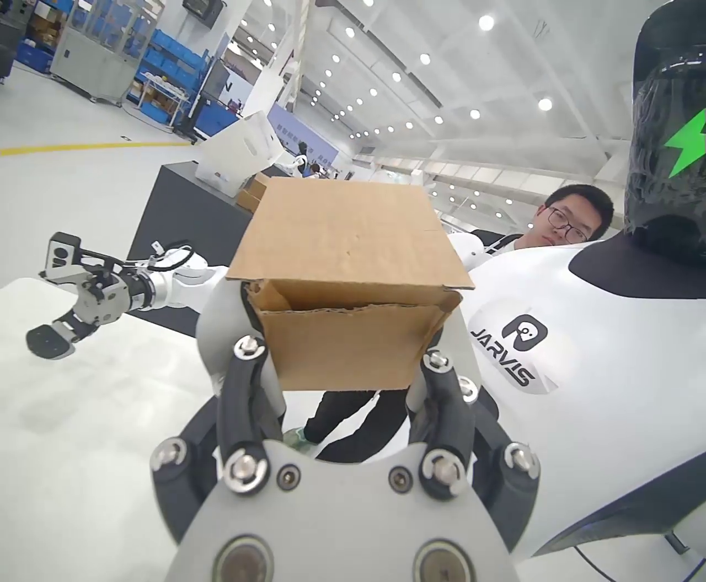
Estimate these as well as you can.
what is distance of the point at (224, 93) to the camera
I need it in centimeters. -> 614.1
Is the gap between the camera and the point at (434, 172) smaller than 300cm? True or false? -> False
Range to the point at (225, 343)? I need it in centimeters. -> 9.1
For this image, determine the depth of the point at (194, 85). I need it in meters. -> 5.454
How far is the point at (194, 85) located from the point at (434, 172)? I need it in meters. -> 5.970
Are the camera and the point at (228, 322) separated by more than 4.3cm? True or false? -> True
